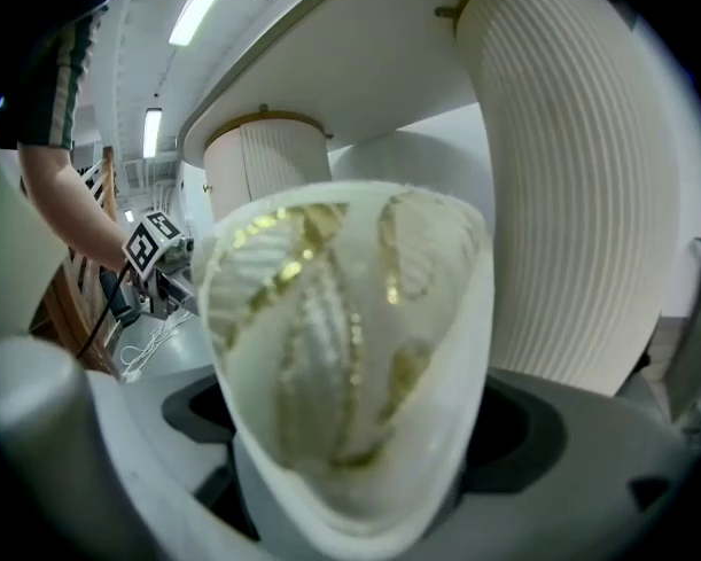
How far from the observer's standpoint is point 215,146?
29.8 cm

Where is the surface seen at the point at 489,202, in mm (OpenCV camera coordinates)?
(467, -261, 458)

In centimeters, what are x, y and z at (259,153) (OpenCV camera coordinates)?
(-21.0, -29.3, 31.8)

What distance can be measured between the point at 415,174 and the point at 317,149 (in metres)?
0.363

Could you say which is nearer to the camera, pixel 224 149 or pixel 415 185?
pixel 224 149

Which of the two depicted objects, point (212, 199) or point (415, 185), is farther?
point (415, 185)

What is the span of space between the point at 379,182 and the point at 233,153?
0.515 m

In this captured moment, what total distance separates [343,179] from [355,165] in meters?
0.081

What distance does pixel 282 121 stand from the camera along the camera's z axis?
0.310 metres

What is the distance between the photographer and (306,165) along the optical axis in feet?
1.270

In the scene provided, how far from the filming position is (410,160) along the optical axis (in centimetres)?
53.6

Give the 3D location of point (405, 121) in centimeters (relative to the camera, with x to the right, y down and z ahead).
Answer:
(17.6, -50.9, 41.8)

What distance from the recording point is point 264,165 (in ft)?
1.090

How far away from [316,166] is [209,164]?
29.2 centimetres

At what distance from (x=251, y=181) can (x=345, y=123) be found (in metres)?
0.331

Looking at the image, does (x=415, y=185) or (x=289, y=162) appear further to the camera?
(x=415, y=185)

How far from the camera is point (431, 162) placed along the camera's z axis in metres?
0.503

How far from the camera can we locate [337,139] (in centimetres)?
51.4

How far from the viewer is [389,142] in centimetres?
54.1

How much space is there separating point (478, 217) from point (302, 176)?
1.827ft

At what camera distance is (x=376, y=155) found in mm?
585
